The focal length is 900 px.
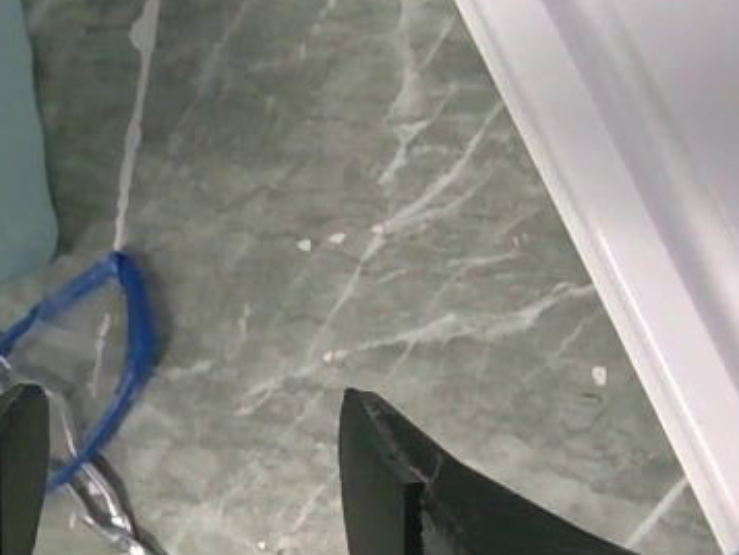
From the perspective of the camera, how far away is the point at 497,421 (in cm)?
26.6

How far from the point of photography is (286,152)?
0.280 m

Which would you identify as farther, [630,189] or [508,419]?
[508,419]

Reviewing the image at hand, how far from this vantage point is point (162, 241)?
0.978ft

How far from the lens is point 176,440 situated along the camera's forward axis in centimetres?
30.2

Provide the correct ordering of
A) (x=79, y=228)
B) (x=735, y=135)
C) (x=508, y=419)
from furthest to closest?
(x=79, y=228) → (x=508, y=419) → (x=735, y=135)

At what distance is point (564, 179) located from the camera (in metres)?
0.242

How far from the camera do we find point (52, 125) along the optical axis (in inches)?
12.16

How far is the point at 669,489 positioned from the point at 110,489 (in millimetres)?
182

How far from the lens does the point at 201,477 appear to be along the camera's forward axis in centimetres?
30.0

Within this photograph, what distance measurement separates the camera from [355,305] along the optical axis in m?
0.277

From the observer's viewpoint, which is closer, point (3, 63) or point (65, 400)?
point (3, 63)

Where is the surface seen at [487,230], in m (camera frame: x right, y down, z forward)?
(0.032, -0.013, 0.263)

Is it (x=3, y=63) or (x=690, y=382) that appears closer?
(x=690, y=382)

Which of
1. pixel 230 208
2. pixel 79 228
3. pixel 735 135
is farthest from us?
pixel 79 228

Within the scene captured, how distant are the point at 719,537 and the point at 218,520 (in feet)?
0.495

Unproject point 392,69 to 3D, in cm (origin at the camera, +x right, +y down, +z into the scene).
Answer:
(0.5, -6.1, 26.7)

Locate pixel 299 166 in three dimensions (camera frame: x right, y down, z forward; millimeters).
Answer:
(-23, -34, 279)

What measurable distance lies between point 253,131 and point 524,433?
0.402 feet

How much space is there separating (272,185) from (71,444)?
0.121 m

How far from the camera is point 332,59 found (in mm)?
273

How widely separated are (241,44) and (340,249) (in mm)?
72

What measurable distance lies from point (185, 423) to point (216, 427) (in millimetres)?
12
